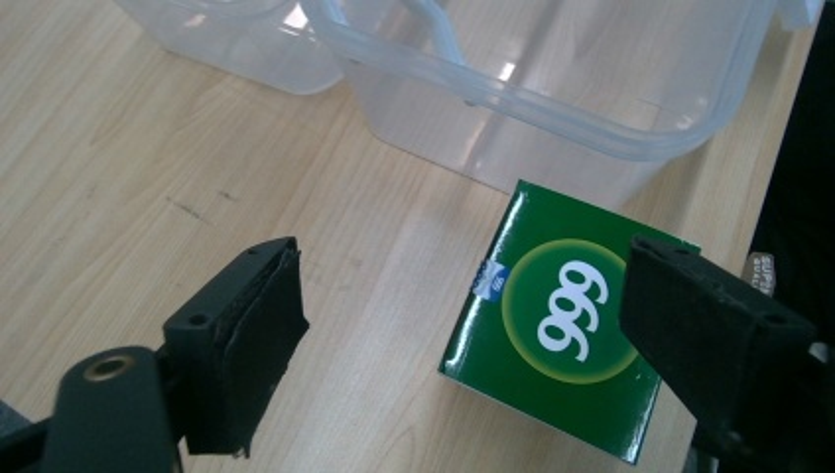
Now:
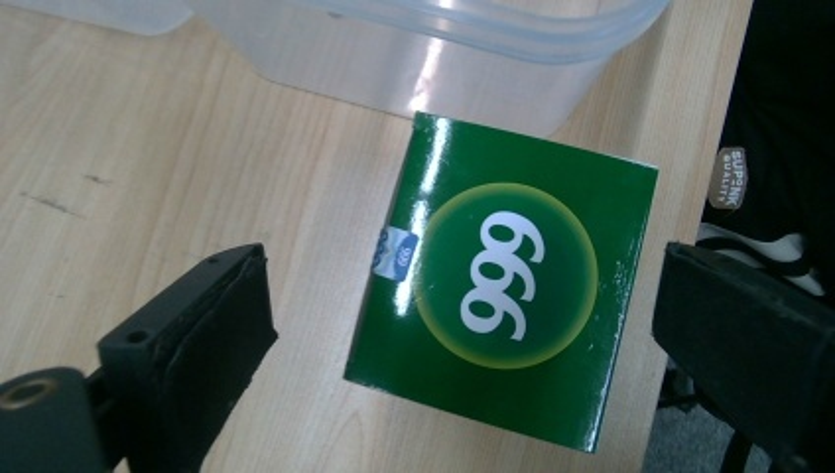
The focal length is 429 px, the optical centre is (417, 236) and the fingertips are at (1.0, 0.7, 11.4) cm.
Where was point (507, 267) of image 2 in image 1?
[577, 303]
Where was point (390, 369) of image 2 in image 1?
[477, 369]
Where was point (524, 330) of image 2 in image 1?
[587, 353]
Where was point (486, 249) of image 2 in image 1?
[562, 287]
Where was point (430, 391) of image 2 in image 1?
[506, 390]
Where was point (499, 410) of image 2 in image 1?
[560, 415]
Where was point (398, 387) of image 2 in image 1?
[481, 384]
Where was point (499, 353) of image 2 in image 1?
[564, 369]
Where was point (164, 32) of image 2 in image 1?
[307, 93]
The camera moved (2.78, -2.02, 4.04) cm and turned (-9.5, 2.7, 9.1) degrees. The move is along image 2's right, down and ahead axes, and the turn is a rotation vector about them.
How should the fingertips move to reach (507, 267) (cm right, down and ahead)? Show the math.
Match in image 1: (577, 303)
Lens distortion: small
Corrected for the turn = (577, 303) rotated by (9.5, -2.7, -9.1) degrees = (556, 207)
Parallax in y = 207 - 267 = -60 px
Pixels from centre = 207 - 236 = -29 px
Depth = (focal length * move down - pixels from centre * move ahead) / parallax = (429 * (-2.02) - (-29) * 4.04) / (-60) = (-866.58 - (-117.16)) / (-60) = -749.42 / (-60) = 12.5 cm
Right of the camera = (x - centre x) * depth / focal length = (507 - 417) * 12.5 / 429 = 2.6 cm
Down from the camera = (y - centre y) * depth / focal length = (267 - 236) * 12.5 / 429 = 0.9 cm
From the fingertips = (right, down, depth) - fingertips = (2.6, 0.9, 12.5) - (1.0, 0.7, 11.4) = (1.6, 0.2, 1.1) cm
Between the fingers? maybe
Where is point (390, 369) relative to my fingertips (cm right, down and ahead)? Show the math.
Match in image 1: (477, 369)
Lens distortion: small
Corrected for the turn = (477, 369) rotated by (9.5, -2.7, -9.1) degrees = (469, 285)
Parallax in y = 285 - 369 = -84 px
Pixels from centre = 285 - 236 = 49 px
Depth = (focal length * move down - pixels from centre * move ahead) / parallax = (429 * (-2.02) - 49 * 4.04) / (-84) = (-866.58 - 197.96) / (-84) = -1064.54 / (-84) = 12.7 cm
Right of the camera = (x - centre x) * depth / focal length = (390 - 417) * 12.7 / 429 = -0.8 cm
Down from the camera = (y - centre y) * depth / focal length = (369 - 236) * 12.7 / 429 = 3.9 cm
From the fingertips = (right, down, depth) - fingertips = (-0.8, 3.9, 12.7) - (1.0, 0.7, 11.4) = (-1.8, 3.2, 1.3) cm
Between the fingers? no
